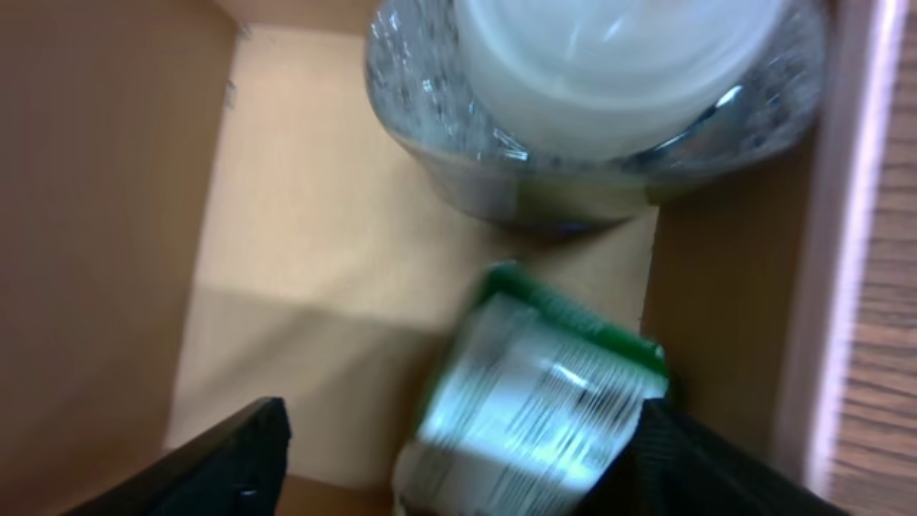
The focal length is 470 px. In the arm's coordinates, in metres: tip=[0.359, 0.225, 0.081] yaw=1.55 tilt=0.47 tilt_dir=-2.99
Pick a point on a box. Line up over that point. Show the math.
Box: at (244, 263)
Where the gripper would land: (474, 351)
Gap right in the image: about -0.097 m
Gap up in the image: about 0.035 m
Image right, in the arm's axes = (cos(yaw), sin(yaw)) = (cos(1.55), sin(1.55)) = (0.021, 1.000)
Image up, in the arm's axes = (-sin(yaw), cos(yaw)) = (-1.000, 0.021)
Move = gap right * image right + gap up * image up = -0.097 * (0.021, 1.000) + 0.035 * (-1.000, 0.021) = (-0.037, -0.096) m
New position = tip + move = (0.359, 0.225) + (-0.037, -0.096) = (0.322, 0.129) m
Length of the move = sqrt((-0.037)^2 + (-0.096)^2) = 0.103 m
Lined up to begin with (within 0.02 m)? 0.103 >= 0.02, so no
